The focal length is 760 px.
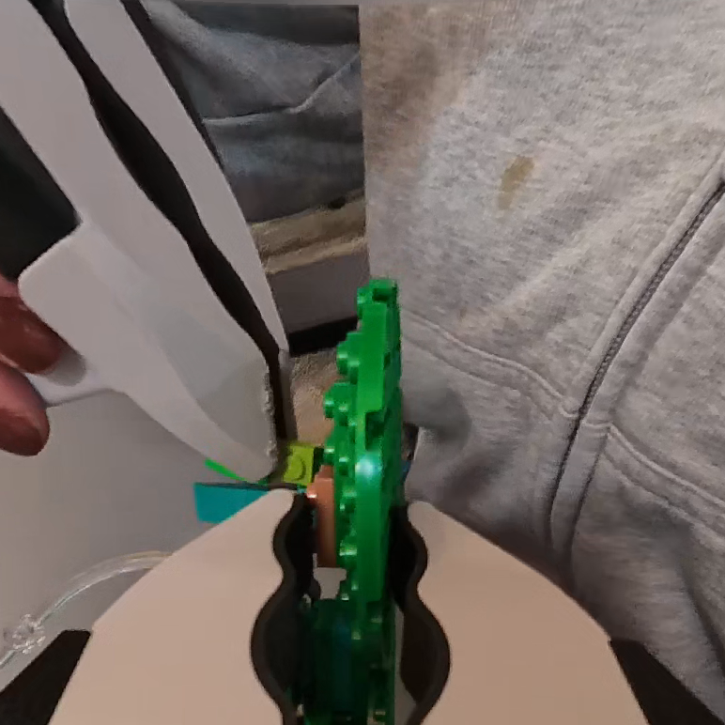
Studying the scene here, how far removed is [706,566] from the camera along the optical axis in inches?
7.68

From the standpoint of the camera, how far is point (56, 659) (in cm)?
8.3

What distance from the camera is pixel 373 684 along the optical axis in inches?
4.40

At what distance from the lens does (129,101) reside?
14.4cm

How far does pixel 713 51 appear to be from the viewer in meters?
0.206

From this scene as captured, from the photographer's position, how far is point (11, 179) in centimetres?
10.5

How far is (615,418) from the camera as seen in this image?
201mm

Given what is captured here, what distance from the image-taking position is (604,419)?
203 mm

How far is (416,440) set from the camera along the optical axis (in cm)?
32.9
